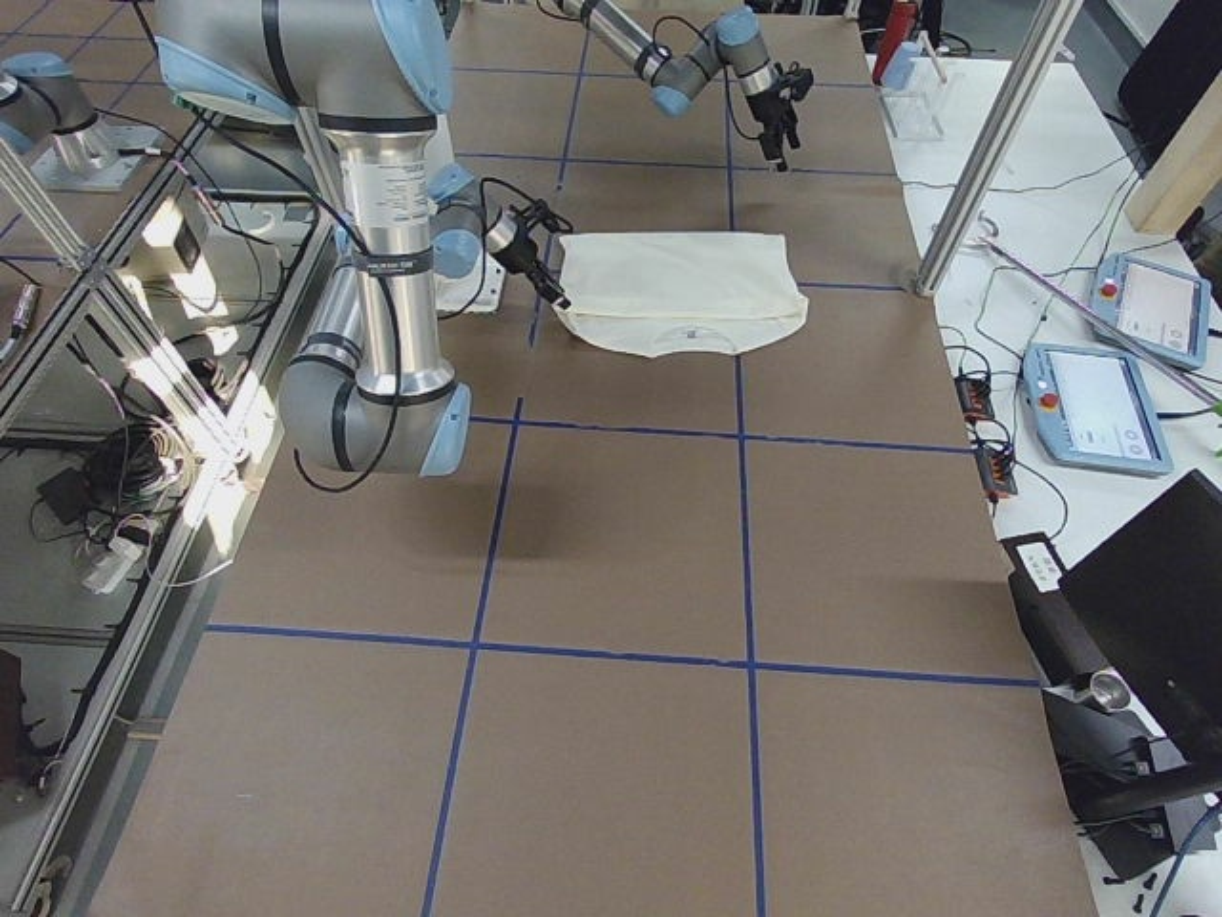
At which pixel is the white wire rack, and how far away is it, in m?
(913, 109), 2.009 m
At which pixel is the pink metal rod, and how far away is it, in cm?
(1102, 318), 150.2 cm
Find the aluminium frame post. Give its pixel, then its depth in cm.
(1051, 33), 101.3 cm
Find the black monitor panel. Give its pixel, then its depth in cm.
(1150, 587), 86.1 cm
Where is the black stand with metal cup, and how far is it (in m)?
(1137, 807), 0.954 m
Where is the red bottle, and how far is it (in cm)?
(896, 29), 197.8 cm
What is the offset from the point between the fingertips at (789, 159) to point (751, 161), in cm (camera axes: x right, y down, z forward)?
-5.5, -5.6, 14.7
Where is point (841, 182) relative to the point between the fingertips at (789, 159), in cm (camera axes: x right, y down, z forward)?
14.5, 1.6, 9.3
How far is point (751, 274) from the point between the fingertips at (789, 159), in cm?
32.1
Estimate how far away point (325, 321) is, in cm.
95.8
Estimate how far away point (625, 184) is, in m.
1.65
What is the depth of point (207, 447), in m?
2.06
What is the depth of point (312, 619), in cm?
104.1
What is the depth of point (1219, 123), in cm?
149.1
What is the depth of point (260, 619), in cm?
103.9
